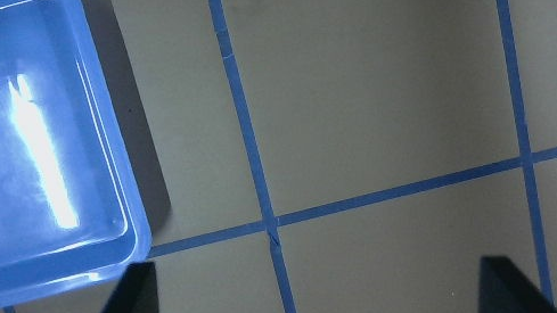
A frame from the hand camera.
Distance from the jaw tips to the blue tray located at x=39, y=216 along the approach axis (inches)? 11.4 inches
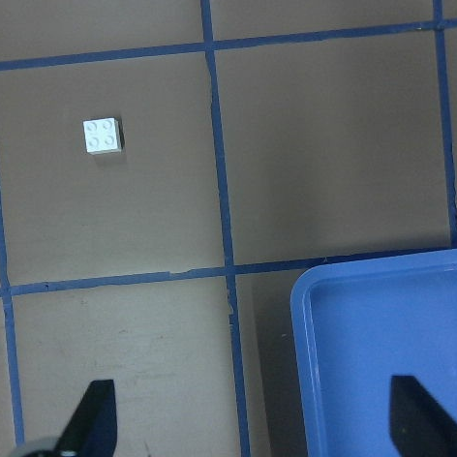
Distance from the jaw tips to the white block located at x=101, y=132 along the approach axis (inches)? 12.3 inches
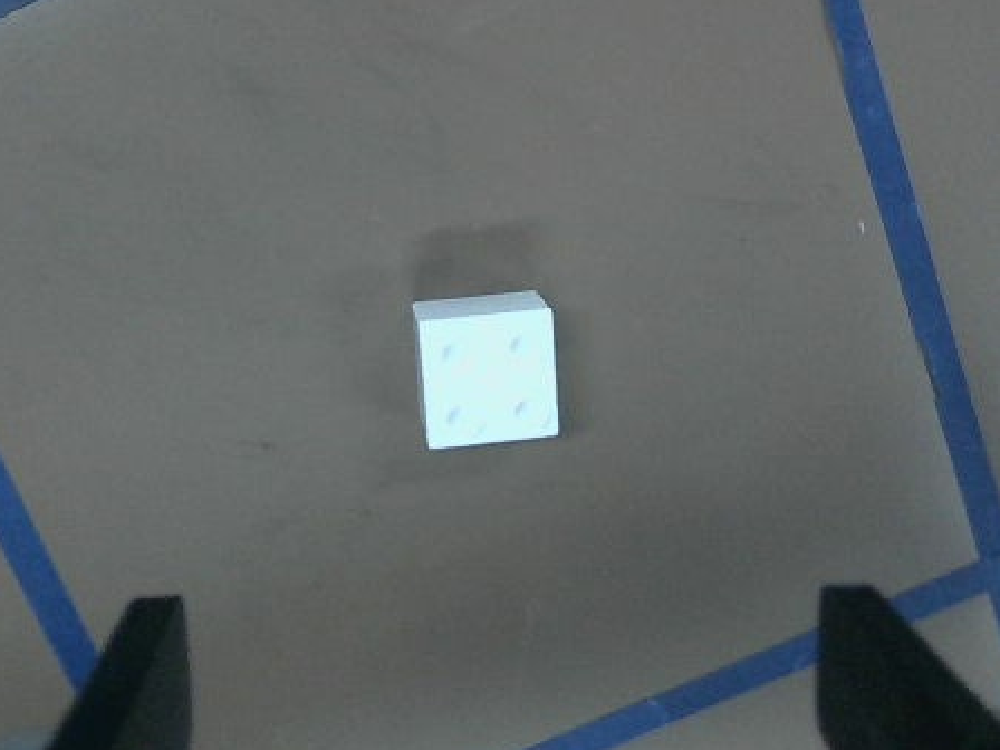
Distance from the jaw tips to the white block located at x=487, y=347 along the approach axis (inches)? 3.3 inches
